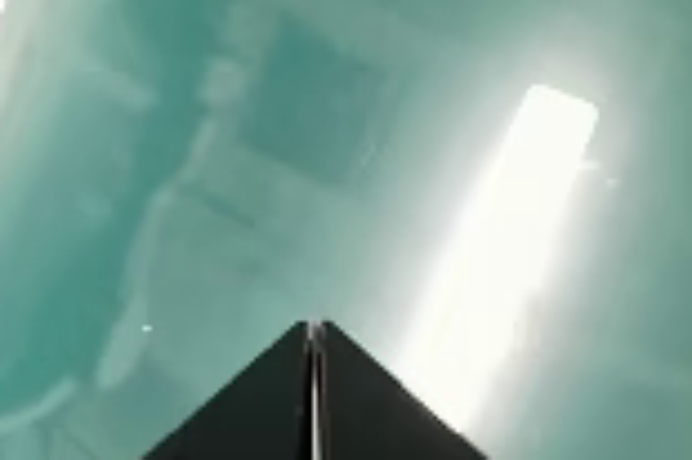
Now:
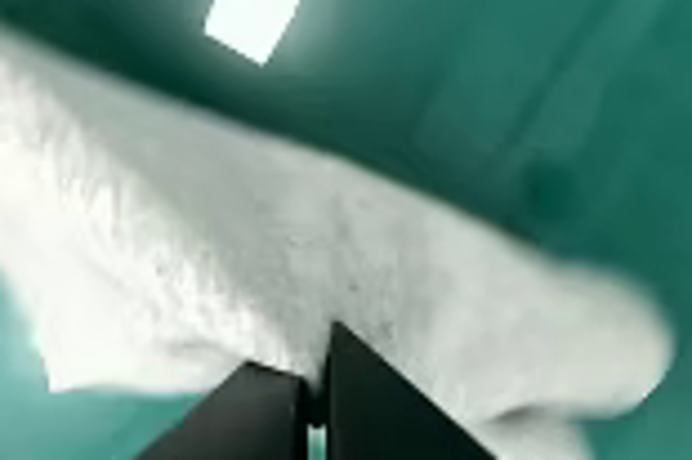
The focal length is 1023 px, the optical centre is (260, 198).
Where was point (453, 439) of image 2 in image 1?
on the gripper
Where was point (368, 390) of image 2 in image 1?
on the gripper
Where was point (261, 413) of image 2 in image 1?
on the gripper
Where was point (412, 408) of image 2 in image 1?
on the gripper
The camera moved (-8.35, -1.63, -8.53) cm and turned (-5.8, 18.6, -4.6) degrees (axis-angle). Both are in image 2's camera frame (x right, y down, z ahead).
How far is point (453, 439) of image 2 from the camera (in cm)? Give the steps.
In image 1: it moves with the camera, so can't triangulate
Depth ~ 12.3 cm
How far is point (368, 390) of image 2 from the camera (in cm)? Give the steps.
In image 1: it moves with the camera, so can't triangulate
Depth ~ 13.9 cm
